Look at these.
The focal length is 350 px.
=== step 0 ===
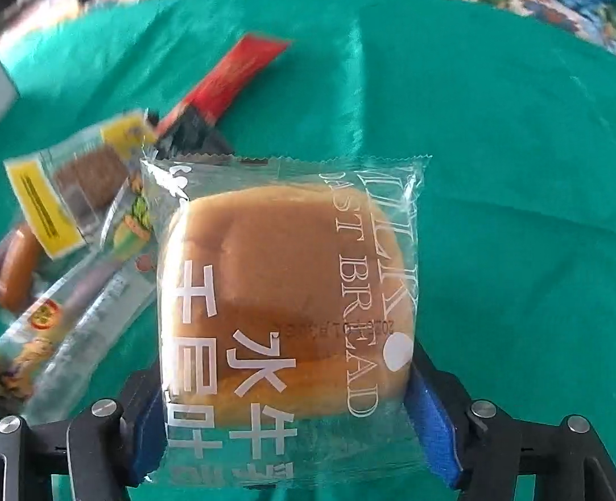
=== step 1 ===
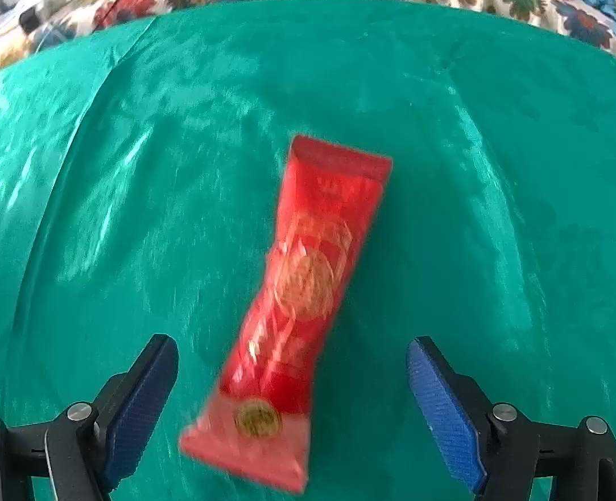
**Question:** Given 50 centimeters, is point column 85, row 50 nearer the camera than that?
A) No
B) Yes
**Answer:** B

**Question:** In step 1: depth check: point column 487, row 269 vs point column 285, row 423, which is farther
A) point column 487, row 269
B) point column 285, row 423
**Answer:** A

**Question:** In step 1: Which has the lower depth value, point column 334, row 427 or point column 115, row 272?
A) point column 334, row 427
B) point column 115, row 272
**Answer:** A

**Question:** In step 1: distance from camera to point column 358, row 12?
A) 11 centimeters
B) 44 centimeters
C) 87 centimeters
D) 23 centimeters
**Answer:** D

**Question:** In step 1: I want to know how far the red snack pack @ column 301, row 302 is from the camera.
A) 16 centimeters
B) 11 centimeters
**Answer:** B

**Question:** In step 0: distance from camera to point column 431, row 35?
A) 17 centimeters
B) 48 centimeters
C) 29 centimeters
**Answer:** C

